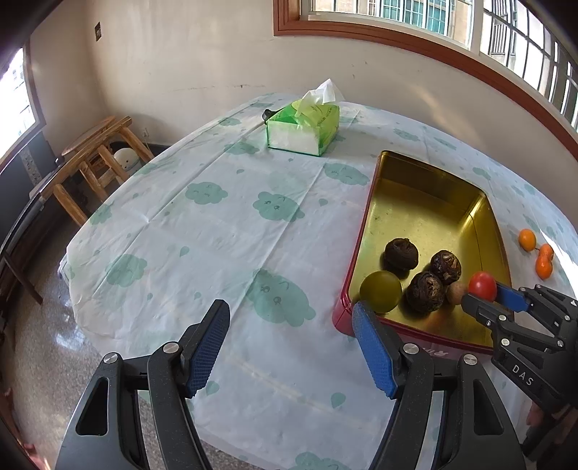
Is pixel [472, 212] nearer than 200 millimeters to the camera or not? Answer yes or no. no
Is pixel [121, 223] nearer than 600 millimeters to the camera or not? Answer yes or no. yes
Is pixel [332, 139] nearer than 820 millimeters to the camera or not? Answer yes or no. yes
